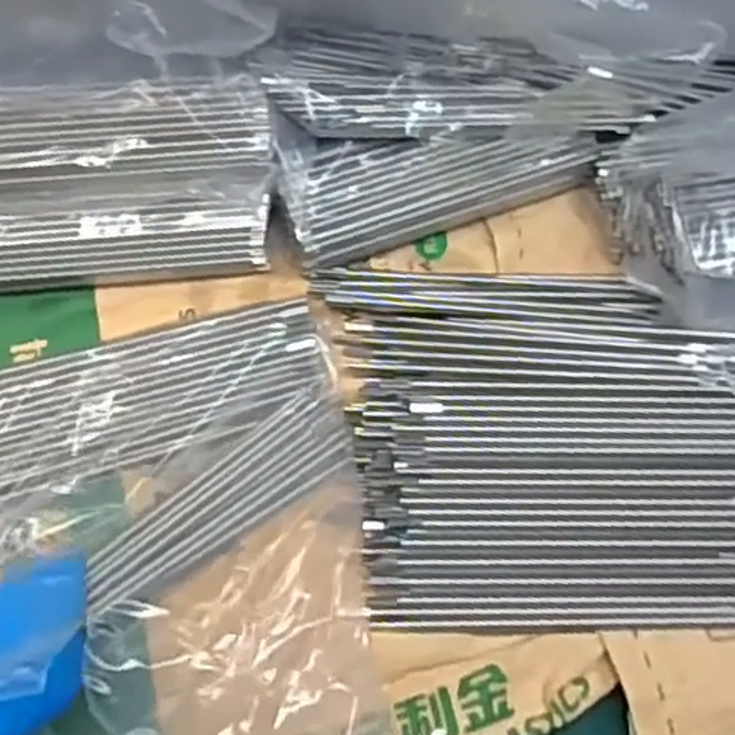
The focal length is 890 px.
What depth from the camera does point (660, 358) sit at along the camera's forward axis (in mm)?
728

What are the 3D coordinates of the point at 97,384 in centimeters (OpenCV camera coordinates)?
(-20.4, 1.1, 66.5)

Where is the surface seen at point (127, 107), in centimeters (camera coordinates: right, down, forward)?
(-18.9, -20.4, 66.7)

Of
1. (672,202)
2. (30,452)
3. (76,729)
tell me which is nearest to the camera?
(76,729)

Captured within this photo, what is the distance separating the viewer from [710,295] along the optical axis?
0.699 metres

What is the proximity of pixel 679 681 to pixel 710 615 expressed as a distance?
55 millimetres

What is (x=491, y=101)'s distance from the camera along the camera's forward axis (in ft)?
2.454

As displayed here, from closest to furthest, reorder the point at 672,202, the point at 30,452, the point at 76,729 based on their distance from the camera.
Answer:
the point at 76,729
the point at 30,452
the point at 672,202

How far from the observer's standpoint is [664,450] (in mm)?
712

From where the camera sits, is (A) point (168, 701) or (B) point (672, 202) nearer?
(A) point (168, 701)

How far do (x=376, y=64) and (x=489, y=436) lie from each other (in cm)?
31.7

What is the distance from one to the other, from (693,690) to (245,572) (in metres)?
0.315

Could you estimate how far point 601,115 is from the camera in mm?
746

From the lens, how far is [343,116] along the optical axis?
71.8 cm

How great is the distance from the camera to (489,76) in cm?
74.9

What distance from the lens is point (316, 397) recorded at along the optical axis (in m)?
0.706

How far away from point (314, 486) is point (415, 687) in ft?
0.495

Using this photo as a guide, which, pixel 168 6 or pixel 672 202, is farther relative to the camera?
pixel 672 202

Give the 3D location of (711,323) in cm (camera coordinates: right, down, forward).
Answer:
(26.7, -3.8, 72.3)

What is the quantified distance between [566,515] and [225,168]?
37.1 cm

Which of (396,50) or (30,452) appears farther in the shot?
(396,50)

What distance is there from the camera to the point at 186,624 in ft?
2.133

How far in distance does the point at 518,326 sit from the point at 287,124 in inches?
9.99
